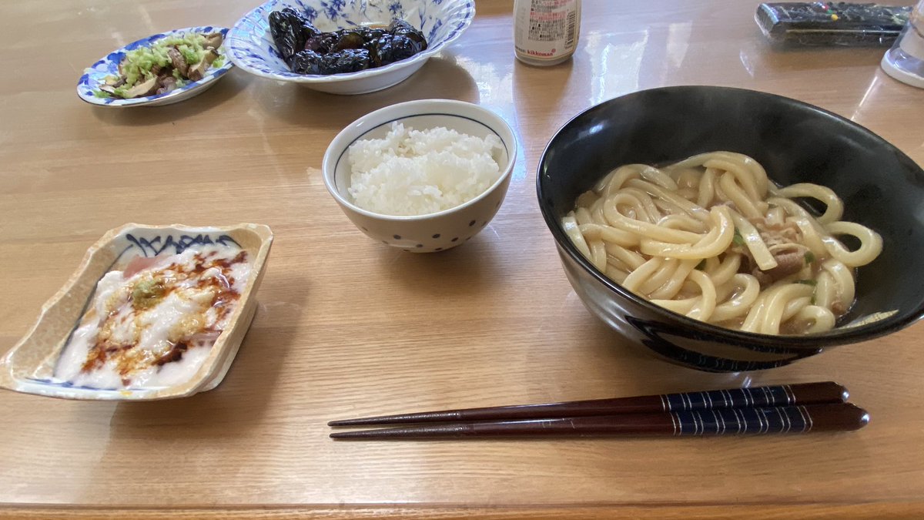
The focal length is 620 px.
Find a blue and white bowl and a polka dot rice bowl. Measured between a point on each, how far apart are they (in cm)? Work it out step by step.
Blue and white bowl: at (148, 100), depth ~ 50.2 cm
Polka dot rice bowl: at (430, 223), depth ~ 31.5 cm
Offset in the image plane ~ 26.0 cm
Depth offset = 50.2 - 31.5 = 18.7 cm
Total distance = sqrt(offset in the image plane**2 + depth offset**2) = sqrt(26.0**2 + 18.7**2) = 32.0 cm
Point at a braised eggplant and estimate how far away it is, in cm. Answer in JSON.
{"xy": [341, 45], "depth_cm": 51.3}
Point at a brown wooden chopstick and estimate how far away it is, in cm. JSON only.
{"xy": [645, 426], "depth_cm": 27.0}
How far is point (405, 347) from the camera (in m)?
0.319
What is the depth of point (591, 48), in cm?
54.0
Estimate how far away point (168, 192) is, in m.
0.427
